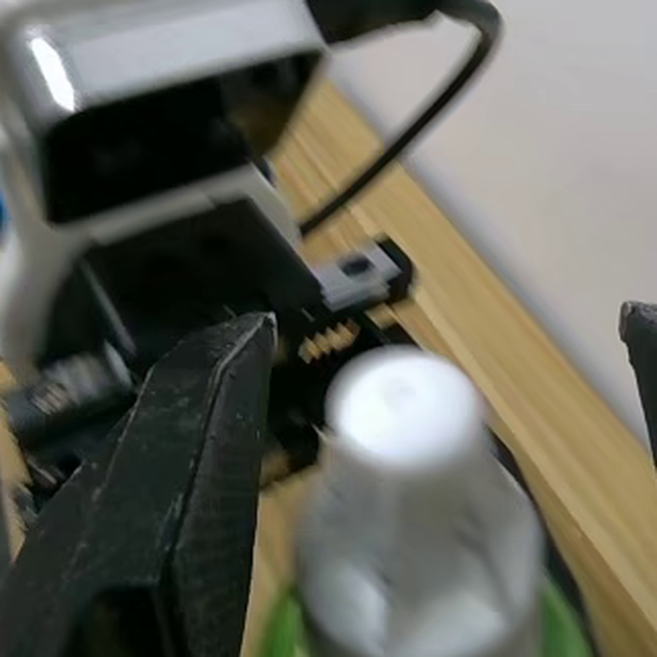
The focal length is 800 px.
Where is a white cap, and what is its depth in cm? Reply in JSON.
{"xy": [417, 537], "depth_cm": 8.1}
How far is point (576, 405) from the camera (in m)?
0.414
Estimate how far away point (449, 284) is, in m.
0.475
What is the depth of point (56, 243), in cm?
13.9
